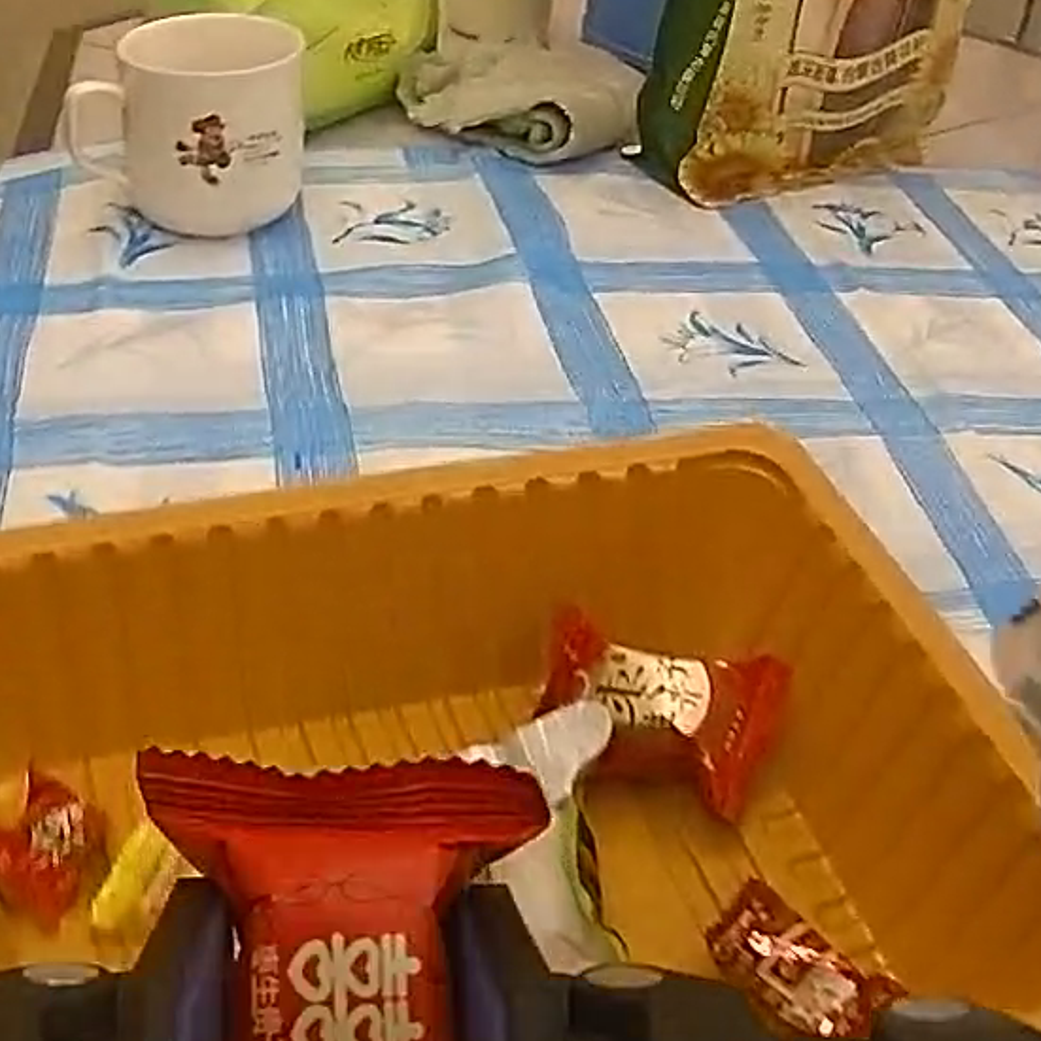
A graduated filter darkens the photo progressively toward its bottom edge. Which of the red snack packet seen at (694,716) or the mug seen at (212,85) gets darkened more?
The red snack packet
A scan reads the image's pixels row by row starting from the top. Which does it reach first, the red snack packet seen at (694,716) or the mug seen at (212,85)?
The mug
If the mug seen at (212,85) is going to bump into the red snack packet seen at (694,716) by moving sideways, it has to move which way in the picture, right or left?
Right
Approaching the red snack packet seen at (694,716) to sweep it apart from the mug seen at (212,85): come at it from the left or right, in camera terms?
Left
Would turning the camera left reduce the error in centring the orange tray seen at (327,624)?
Yes
